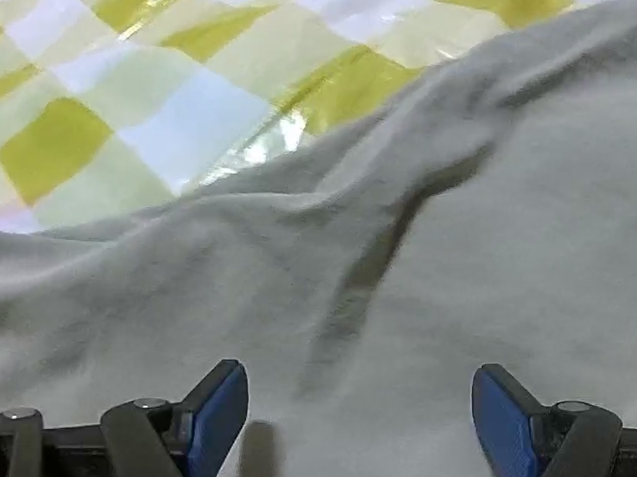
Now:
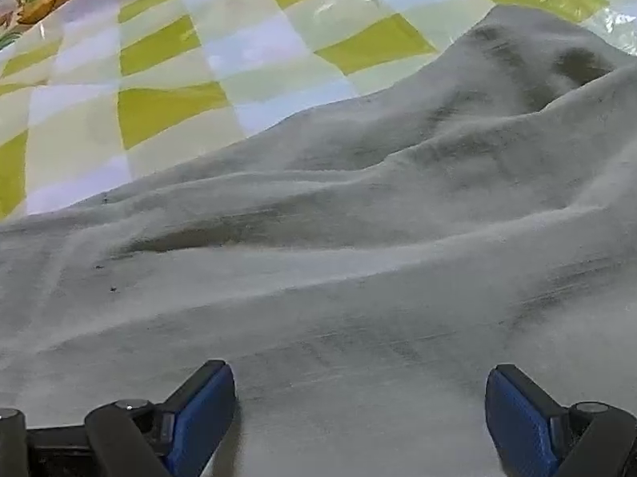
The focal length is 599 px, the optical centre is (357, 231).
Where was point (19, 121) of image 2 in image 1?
out of view
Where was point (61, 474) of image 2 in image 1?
on the gripper
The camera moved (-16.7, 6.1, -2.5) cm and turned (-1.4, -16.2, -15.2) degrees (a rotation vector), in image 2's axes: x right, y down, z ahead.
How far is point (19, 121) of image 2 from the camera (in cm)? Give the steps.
Match in image 1: out of view, so can't triangulate
Depth by eye ≈ 30.0 cm
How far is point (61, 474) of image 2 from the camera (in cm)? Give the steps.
Match in image 1: it moves with the camera, so can't triangulate
Depth by eye ≈ 8.8 cm
